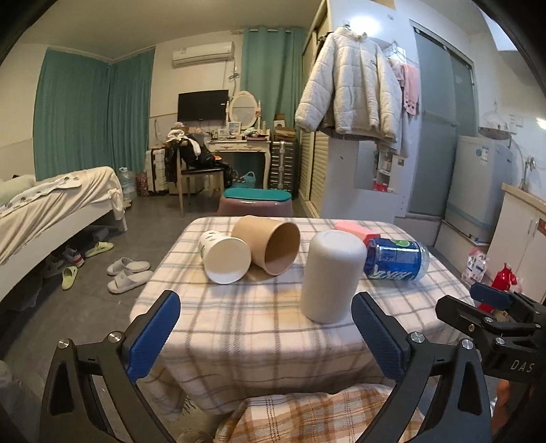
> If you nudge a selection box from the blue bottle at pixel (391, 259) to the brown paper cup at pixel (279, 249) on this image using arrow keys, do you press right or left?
Left
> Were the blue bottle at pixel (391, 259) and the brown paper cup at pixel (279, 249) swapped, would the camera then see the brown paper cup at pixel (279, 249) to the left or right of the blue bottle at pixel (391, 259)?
Right
